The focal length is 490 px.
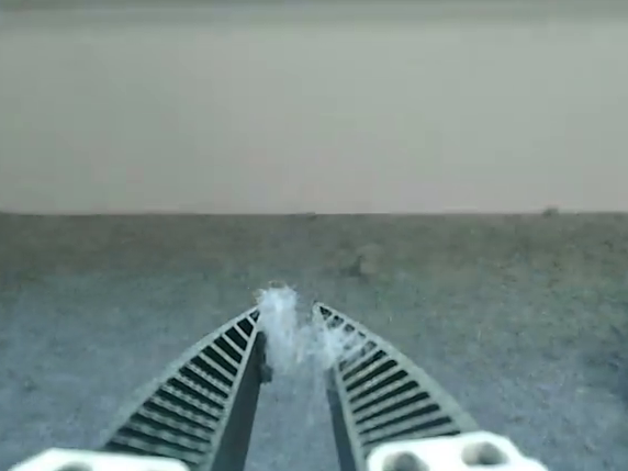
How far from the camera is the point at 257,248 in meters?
0.498

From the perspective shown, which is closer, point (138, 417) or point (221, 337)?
point (138, 417)

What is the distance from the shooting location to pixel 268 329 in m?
0.123

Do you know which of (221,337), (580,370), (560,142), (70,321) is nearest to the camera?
(221,337)

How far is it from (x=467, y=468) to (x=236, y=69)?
470mm

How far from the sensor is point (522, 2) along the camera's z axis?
1.446 feet

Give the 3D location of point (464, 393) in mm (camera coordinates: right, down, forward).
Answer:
(104, 109, 345)

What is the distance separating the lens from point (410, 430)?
0.287 feet

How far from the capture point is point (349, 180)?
0.545 metres

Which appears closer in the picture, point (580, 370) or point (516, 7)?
point (580, 370)

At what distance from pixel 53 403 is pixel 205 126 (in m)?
0.301

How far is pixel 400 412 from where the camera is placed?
92 mm

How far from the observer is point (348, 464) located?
0.089 m

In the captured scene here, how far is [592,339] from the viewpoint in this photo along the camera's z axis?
38.3 cm

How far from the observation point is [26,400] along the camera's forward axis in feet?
1.144

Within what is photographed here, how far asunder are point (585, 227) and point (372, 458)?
507 mm

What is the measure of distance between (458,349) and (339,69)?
28.0 cm

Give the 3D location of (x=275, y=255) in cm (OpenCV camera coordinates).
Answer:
(-3.9, 2.0, 48.9)

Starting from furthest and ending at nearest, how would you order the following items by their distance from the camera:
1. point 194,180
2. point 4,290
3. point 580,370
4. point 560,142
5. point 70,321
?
point 194,180 → point 560,142 → point 4,290 → point 70,321 → point 580,370

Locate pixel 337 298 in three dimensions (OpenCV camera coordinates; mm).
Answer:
(21, 55, 433)

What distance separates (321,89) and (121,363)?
1.020 ft

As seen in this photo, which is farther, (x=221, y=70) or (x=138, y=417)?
(x=221, y=70)

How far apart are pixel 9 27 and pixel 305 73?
29.6cm
